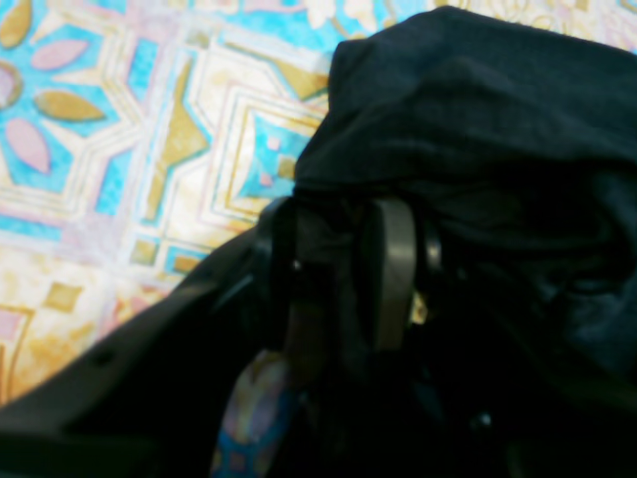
Point (211, 133) vs point (598, 34), which is nearer the lens?
point (211, 133)
what's the real distance point (5, 301) to point (598, 34)
Answer in cm.
26.7
Tell which is farther away: point (5, 301) or point (187, 88).
point (187, 88)
If I'm looking through this camera, how far away is point (432, 249)? Answer in cm.
8.6
What is the distance between the camera and point (117, 135)? Answer in cm.
11.6
